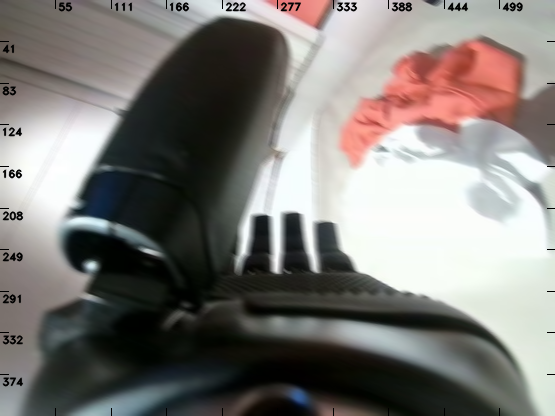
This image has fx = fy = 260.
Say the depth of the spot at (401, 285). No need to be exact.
0.38 metres

